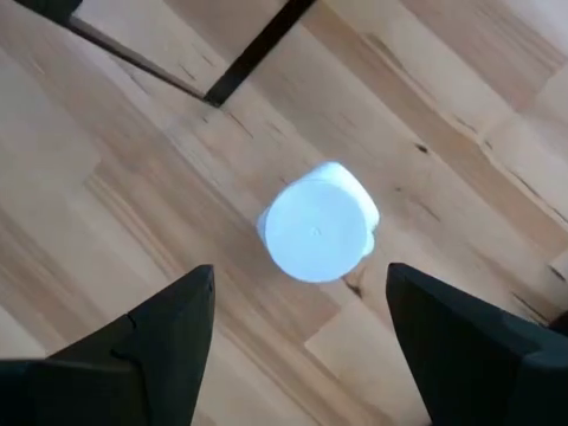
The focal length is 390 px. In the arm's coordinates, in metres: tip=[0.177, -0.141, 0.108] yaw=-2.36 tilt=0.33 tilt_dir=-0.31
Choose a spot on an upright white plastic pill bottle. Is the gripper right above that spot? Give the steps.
Upright white plastic pill bottle: pixel (318, 223)
Going straight down, the gripper lands at: (313, 256)
Gap right in the picture ≈ 0.001 m
Gap up in the picture ≈ 0.013 m
Picture right, in the arm's axes = (cos(yaw), sin(yaw)) = (cos(-2.36), sin(-2.36)) = (-0.710, -0.704)
Picture up, in the arm's axes = (-sin(yaw), cos(yaw)) = (0.704, -0.710)
Move = gap right × picture right + gap up × picture up = 0.001 × (-0.710, -0.704) + 0.013 × (0.704, -0.710) = (0.008, -0.010) m
Goal = tip + move = (0.177, -0.141) + (0.008, -0.010) = (0.185, -0.151) m
Length of the move = √(0.008² + (-0.010)²) = 0.013 m
Lined up (within 0.02 m)? 0.013 < 0.02, so yes
